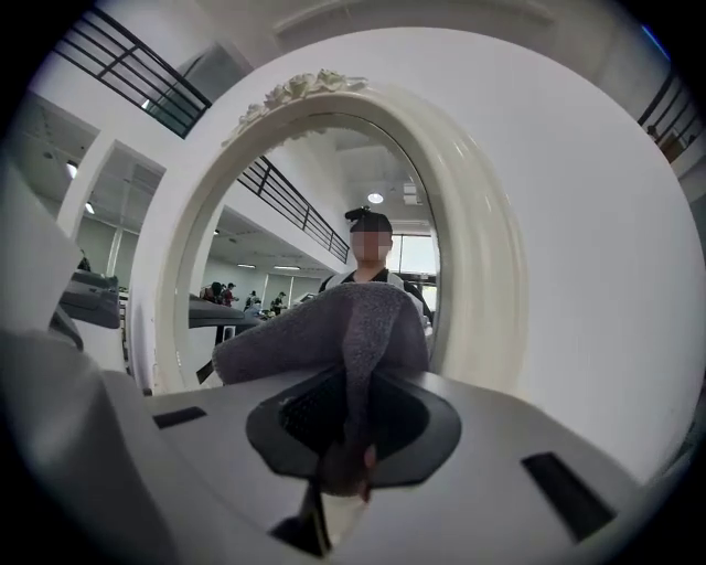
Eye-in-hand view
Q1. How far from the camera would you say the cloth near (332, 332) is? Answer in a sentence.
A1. The distance from the camera to the cloth near (332, 332) is 10.2 cm.

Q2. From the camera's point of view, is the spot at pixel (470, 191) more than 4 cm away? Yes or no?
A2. Yes

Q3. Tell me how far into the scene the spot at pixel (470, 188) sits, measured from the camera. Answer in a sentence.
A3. The photo places the spot at pixel (470, 188) at a depth of 8.5 cm.

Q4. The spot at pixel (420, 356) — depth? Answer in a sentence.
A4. Relative to the camera, the spot at pixel (420, 356) sits at a depth of 9.6 cm.

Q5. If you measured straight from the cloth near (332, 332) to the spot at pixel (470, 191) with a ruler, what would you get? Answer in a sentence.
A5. The spot at pixel (470, 191) lies at a distance from the cloth near (332, 332) of about 12.5 cm.

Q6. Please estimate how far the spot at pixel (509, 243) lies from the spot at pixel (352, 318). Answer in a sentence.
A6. Measured point to point, the spot at pixel (509, 243) and the spot at pixel (352, 318) are 10.3 cm apart.

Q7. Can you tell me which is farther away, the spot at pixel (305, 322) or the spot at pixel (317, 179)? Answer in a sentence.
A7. Of the spot at pixel (305, 322) and the spot at pixel (317, 179), the one farther from the camera is the spot at pixel (317, 179).

